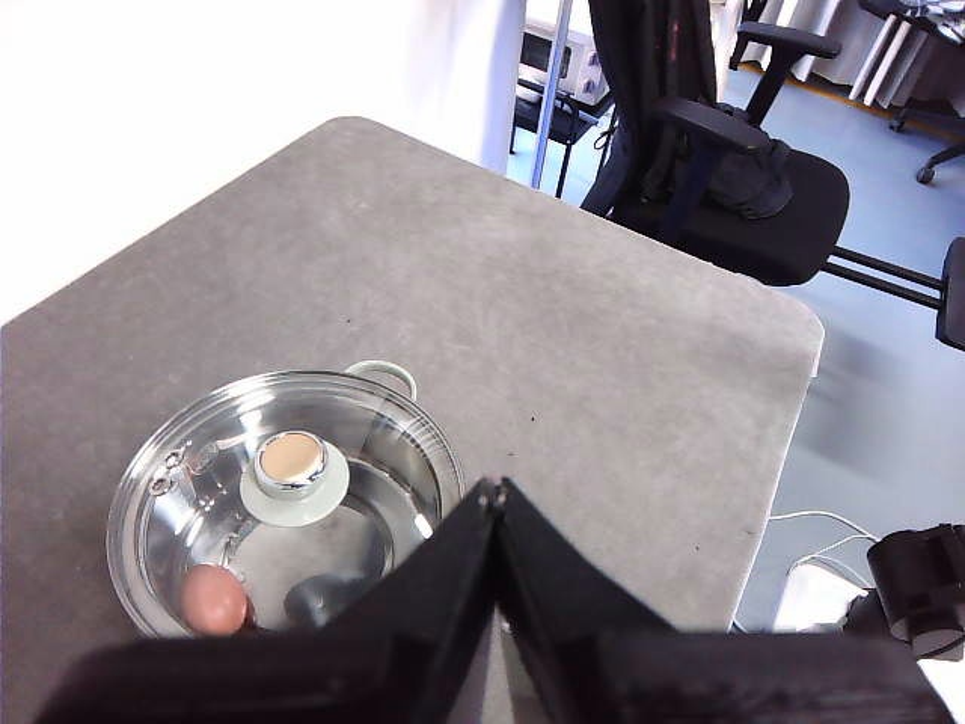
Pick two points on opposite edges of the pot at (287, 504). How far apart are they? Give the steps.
Real size ≈ 24.2 cm
Opposite edges: (109, 521), (461, 480)
Size in the image = √((461 - 109)² + (521 - 480)²) = 354 px
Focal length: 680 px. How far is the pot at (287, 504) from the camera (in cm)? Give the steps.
Distance from the camera = focal length × real size / size in the image = 680 × 24.2 / 354 = 46.5 cm
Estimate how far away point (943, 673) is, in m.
0.528
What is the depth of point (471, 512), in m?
0.112
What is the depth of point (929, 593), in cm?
45.3
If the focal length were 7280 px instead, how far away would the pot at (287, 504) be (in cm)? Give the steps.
Distance from the camera = focal length × real size / size in the image = 7280 × 24.2 / 354 = 497.7 cm
